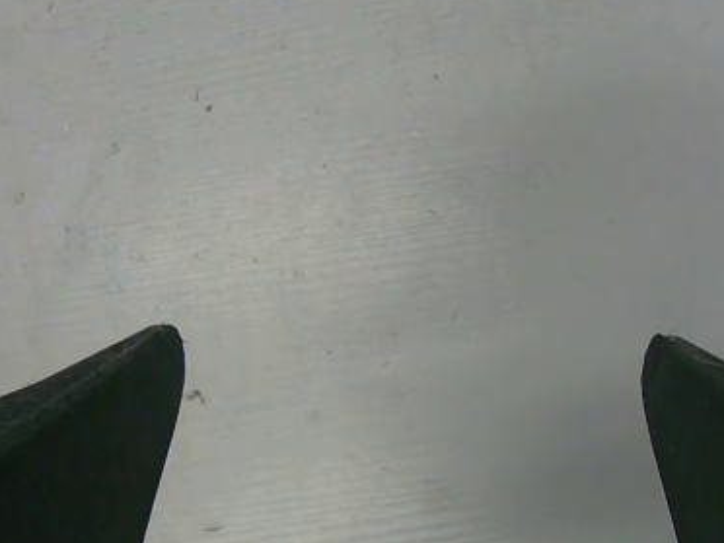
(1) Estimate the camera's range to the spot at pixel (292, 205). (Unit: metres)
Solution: 0.292 m.
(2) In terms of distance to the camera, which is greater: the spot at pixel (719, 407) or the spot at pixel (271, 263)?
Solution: The spot at pixel (271, 263).
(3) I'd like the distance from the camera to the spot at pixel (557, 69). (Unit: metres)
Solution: 0.277 m.
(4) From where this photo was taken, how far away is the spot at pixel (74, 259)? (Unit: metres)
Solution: 0.305 m.
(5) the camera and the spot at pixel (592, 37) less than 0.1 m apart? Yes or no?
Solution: No.
